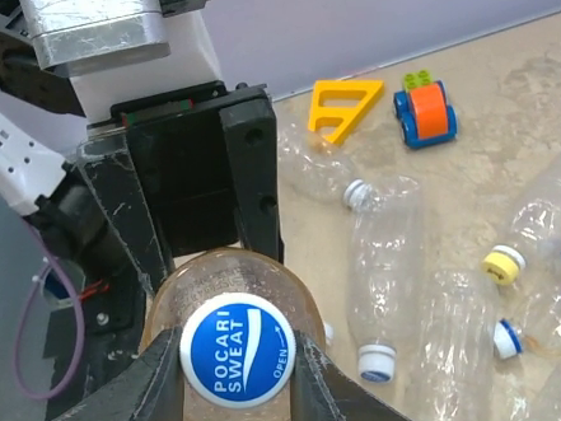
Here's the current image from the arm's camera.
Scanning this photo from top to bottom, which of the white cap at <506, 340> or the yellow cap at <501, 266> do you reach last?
the white cap
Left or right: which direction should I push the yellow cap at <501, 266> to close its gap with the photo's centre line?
left
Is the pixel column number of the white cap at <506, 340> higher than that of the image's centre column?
yes
